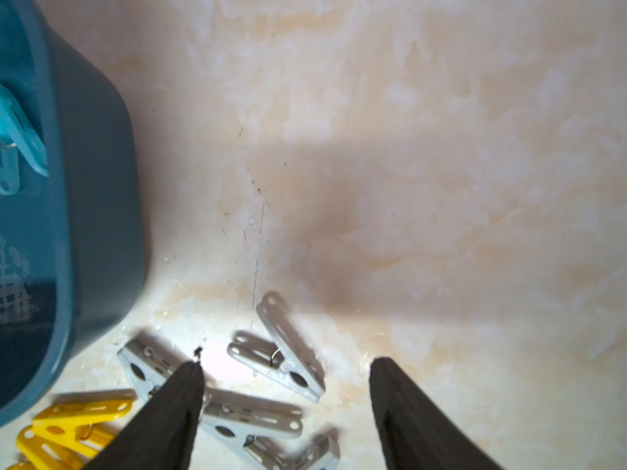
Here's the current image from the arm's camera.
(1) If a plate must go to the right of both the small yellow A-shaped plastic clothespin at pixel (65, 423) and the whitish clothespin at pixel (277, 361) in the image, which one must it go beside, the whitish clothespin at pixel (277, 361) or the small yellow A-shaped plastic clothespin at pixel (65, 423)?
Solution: the whitish clothespin
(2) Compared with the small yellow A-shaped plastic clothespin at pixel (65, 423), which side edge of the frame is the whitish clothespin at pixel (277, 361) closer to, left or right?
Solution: right
